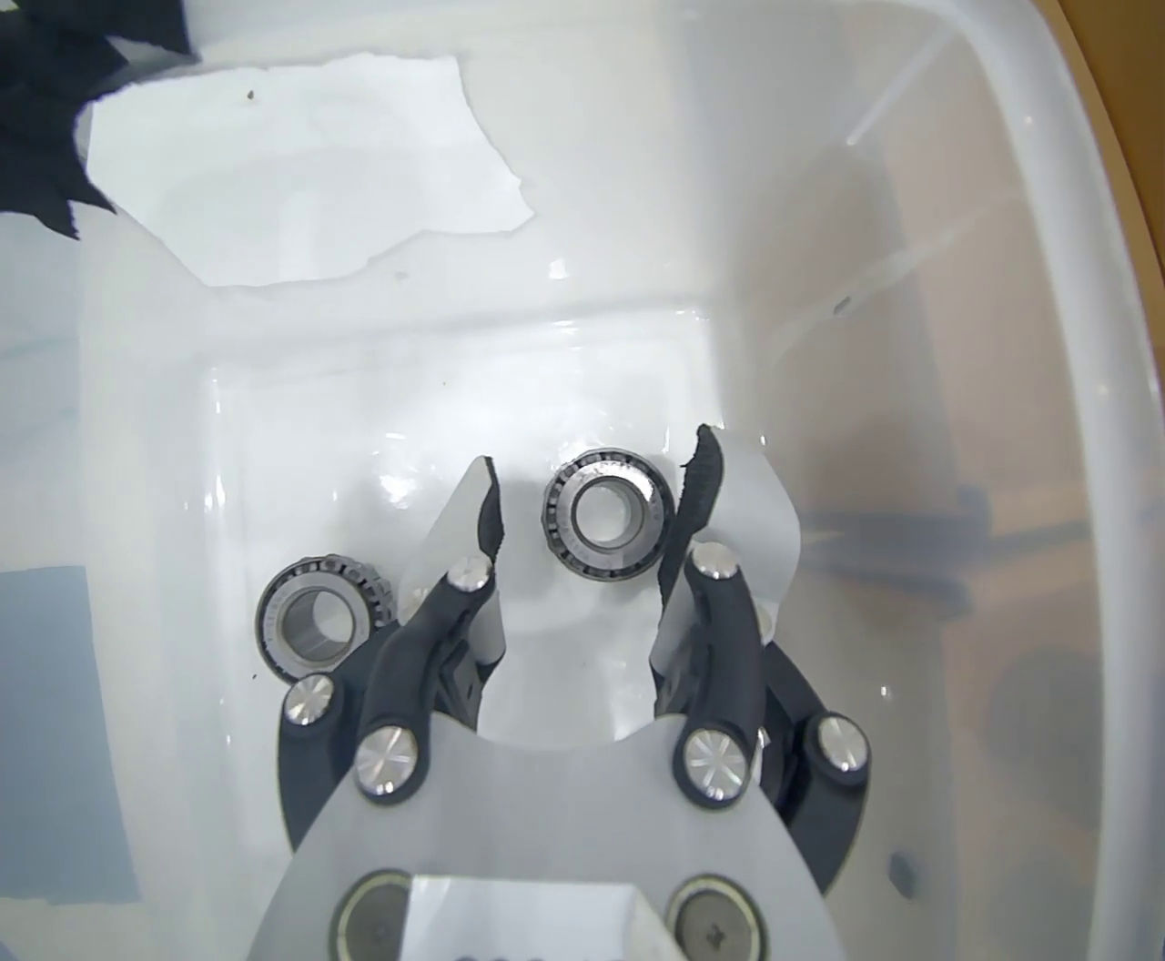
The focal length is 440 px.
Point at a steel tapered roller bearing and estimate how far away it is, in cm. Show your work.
Position in the image: (609, 520)
Edge pixels: (588, 579), (623, 451)
Span in pixels = √((623 − 588)² + (579 − 451)²) = 133 px
Real span ≈ 3.8 cm
Distance from the camera = focal length × real span / span in pixels = 440 × 3.8 / 133 = 12.6 cm
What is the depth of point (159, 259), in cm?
9.0
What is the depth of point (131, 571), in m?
0.134
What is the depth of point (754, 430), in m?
0.133
